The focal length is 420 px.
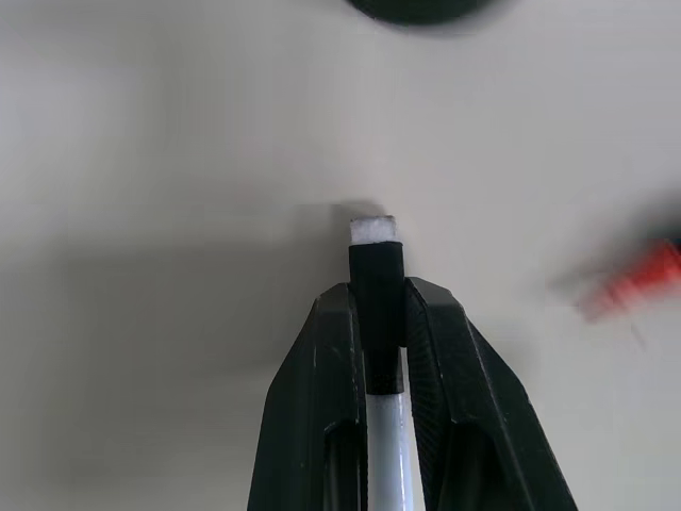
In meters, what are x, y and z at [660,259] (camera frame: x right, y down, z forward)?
(0.077, 0.000, 0.100)

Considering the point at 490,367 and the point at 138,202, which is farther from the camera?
the point at 138,202

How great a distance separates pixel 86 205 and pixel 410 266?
3.00 inches

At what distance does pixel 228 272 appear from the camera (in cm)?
9.7

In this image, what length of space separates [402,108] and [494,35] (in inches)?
1.20

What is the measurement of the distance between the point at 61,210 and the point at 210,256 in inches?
1.39

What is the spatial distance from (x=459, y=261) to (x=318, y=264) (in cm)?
3.4

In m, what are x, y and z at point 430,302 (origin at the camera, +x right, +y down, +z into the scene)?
(0.018, 0.009, 0.082)

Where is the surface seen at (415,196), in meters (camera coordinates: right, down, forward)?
(0.018, -0.015, 0.102)

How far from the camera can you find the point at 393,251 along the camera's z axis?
0.10 m

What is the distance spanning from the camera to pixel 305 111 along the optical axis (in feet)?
0.33

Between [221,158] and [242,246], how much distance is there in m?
0.02

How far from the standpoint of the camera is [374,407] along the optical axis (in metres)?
0.10

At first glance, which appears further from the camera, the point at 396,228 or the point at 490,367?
the point at 396,228

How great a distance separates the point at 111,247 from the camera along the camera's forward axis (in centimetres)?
9.5

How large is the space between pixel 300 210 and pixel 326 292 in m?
0.02

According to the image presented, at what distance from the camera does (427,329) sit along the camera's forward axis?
0.07 m

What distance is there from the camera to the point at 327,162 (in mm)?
101

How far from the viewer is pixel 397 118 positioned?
10.3 centimetres

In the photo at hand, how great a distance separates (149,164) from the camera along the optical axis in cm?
9.6

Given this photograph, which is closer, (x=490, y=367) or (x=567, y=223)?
(x=490, y=367)
